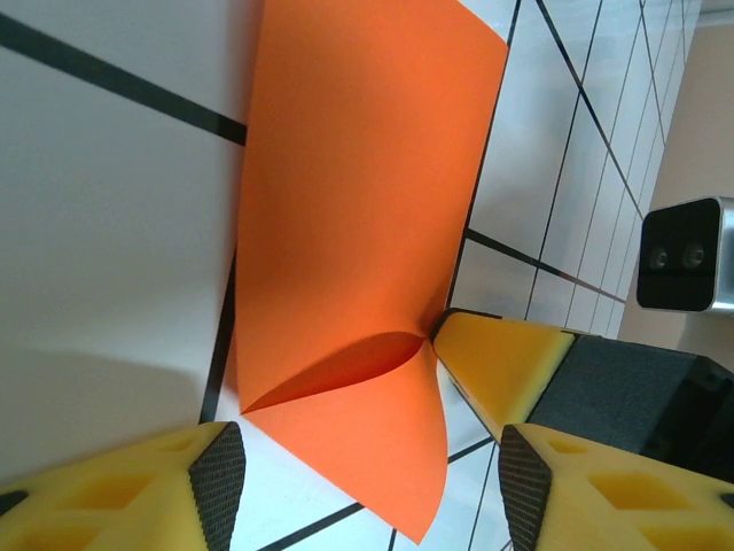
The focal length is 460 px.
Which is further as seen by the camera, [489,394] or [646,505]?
[489,394]

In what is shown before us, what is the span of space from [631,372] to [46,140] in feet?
0.47

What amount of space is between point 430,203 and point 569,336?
5.6cm

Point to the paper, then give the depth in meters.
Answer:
(356, 207), 0.116 meters

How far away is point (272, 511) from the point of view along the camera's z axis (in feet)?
0.39

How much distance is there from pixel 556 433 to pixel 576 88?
22.1cm

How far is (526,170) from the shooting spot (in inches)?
8.30

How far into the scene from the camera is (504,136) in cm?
18.3

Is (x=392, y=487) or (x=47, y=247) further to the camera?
(x=392, y=487)

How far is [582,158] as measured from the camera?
0.918 feet

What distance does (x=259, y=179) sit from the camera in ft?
0.30

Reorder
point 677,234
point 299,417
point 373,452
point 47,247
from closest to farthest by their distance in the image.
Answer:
point 47,247 < point 299,417 < point 373,452 < point 677,234

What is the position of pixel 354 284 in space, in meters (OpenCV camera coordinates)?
(-0.003, 0.002, 0.122)

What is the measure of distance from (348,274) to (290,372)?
0.03 m

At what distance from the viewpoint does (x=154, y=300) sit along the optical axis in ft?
0.27

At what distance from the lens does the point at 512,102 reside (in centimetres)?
18.3

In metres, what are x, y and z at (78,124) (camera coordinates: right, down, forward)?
(-0.043, -0.023, 0.067)

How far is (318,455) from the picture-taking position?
4.99 inches
